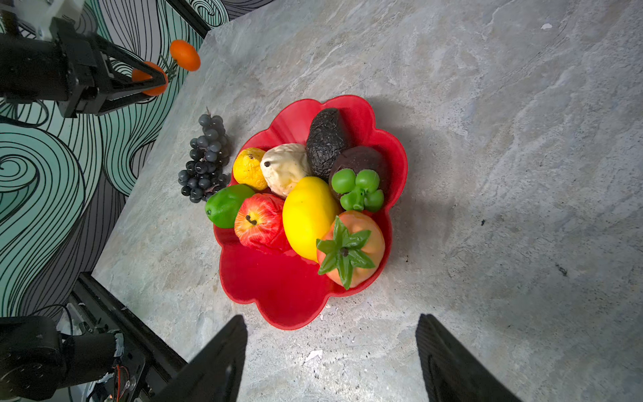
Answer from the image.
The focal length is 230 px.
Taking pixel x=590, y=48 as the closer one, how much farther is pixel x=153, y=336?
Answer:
around 144 mm
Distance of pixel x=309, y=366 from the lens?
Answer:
around 237 mm
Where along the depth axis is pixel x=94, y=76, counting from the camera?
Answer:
around 257 mm
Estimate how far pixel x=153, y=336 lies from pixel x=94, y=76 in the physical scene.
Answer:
around 355 mm
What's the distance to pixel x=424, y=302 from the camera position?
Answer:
around 209 mm
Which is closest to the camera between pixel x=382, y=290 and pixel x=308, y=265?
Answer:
pixel x=382, y=290
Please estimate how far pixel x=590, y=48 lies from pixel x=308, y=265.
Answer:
around 357 mm
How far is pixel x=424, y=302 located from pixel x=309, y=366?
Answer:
around 135 mm
